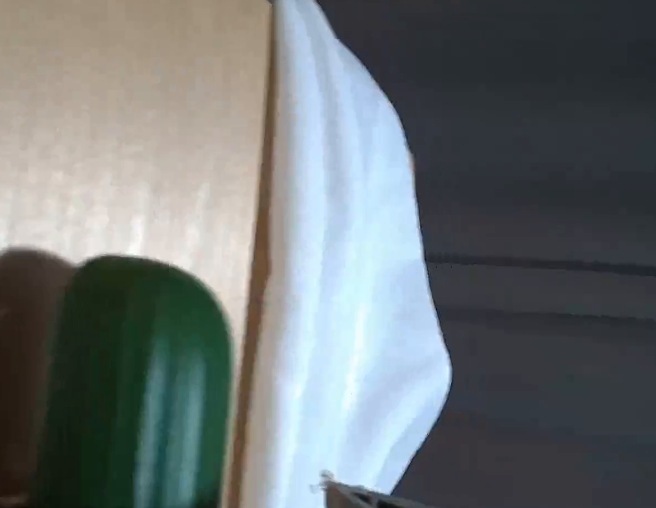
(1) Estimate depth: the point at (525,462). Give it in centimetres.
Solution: About 90.7 cm
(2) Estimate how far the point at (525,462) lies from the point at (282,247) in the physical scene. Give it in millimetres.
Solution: About 884 mm
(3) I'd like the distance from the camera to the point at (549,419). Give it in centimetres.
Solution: About 90.1 cm
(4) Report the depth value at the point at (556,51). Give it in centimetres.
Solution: About 90.5 cm
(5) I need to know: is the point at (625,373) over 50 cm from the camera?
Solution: Yes
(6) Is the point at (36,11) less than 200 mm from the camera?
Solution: Yes
